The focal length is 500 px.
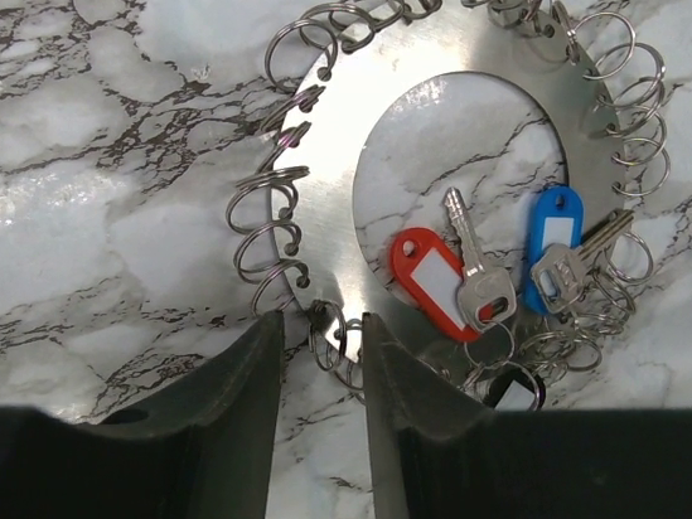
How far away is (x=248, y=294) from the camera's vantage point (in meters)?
0.159

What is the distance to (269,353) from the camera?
0.376ft

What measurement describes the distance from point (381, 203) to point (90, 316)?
0.098 meters

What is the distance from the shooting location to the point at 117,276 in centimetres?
14.6

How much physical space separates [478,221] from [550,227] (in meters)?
0.028

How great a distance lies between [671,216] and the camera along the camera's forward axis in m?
0.210

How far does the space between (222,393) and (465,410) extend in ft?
0.135

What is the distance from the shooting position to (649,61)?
193 mm

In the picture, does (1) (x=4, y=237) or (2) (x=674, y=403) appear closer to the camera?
(1) (x=4, y=237)

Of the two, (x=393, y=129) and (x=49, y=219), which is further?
(x=393, y=129)

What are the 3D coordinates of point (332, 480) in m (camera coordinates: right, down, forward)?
(-0.005, 0.081, 0.179)

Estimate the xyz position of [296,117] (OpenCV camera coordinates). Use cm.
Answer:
(-1.5, -4.4, 15.4)

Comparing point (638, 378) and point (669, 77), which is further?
point (638, 378)

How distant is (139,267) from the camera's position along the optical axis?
0.484 ft

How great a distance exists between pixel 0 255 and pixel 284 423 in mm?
101

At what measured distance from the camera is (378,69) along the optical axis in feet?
0.525

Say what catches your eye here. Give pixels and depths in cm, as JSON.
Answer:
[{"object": "red-tagged key", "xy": [438, 285], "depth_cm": 17.6}, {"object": "flat silvery disc", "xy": [339, 93], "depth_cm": 15.7}, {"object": "blue-tagged key", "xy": [552, 241], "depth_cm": 18.5}]

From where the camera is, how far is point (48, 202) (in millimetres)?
137
